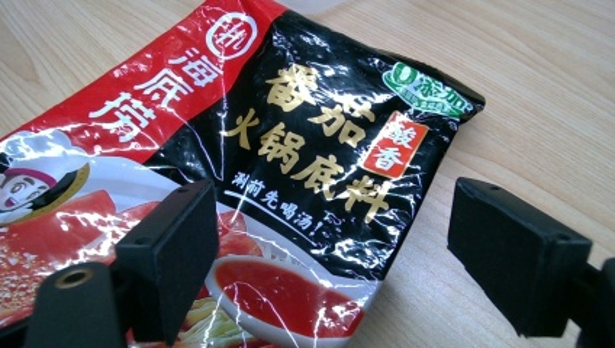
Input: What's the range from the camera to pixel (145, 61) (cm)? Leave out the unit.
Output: 13.6
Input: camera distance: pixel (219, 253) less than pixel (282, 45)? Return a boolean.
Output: true
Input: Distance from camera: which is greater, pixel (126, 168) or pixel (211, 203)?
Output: pixel (126, 168)
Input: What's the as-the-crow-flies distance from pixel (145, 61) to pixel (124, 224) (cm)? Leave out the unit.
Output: 7.5
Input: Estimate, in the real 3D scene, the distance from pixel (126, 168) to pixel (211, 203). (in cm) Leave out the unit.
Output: 5.0
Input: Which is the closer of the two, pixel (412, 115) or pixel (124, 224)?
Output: pixel (124, 224)
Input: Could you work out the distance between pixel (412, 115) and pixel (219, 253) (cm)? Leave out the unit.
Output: 9.5
